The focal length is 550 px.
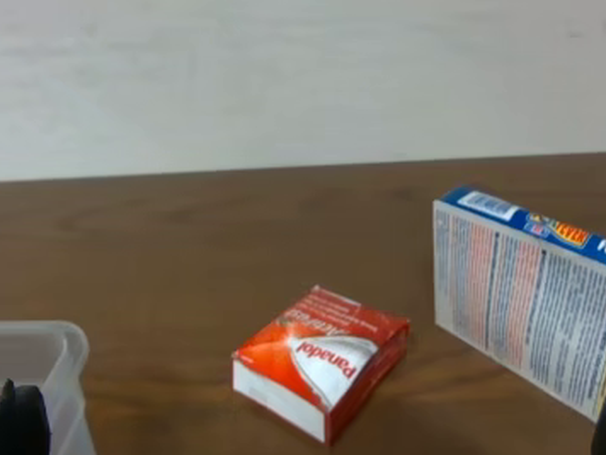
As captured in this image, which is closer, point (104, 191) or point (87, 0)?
point (87, 0)

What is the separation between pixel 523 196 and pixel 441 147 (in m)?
0.117

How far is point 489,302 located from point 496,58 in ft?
1.122

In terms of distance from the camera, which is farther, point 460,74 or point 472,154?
point 472,154

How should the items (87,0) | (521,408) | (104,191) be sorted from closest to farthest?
1. (521,408)
2. (87,0)
3. (104,191)

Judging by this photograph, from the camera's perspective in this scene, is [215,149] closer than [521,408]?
No

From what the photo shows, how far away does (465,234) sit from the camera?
0.311 meters

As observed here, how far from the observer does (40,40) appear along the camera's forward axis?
1.832 ft

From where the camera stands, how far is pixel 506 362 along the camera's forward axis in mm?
332

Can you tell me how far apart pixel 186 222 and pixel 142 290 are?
0.360 feet

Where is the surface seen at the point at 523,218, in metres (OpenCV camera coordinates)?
(0.116, -0.004, 0.285)

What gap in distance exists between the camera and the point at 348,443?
0.960 feet

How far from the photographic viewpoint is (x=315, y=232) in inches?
19.47

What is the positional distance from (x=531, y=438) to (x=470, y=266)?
9.8 centimetres

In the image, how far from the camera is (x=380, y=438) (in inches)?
11.60

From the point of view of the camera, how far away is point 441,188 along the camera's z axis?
1.831 feet

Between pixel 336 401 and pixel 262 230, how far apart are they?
24.1 cm

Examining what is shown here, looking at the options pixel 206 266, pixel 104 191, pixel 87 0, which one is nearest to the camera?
pixel 206 266

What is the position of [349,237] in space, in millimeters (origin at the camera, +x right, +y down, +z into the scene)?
(41, 9, 482)

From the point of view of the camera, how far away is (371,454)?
0.286 m

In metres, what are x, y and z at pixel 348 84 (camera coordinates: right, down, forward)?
(0.048, -0.150, 0.580)

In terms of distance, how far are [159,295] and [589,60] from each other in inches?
19.32

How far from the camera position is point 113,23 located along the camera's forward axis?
1.804ft
